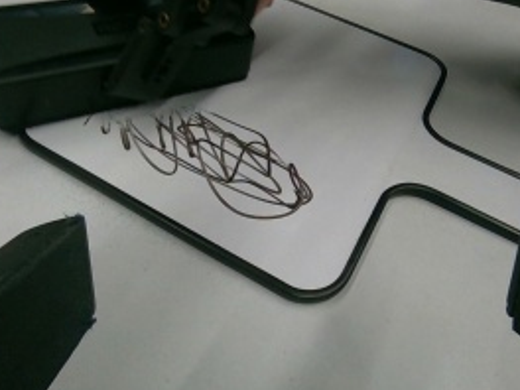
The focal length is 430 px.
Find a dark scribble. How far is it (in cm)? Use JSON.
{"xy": [209, 160], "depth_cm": 19.3}
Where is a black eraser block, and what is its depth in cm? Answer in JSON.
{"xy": [48, 58], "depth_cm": 17.7}
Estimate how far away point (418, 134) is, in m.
0.225
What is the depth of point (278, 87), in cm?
23.6
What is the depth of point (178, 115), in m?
0.210
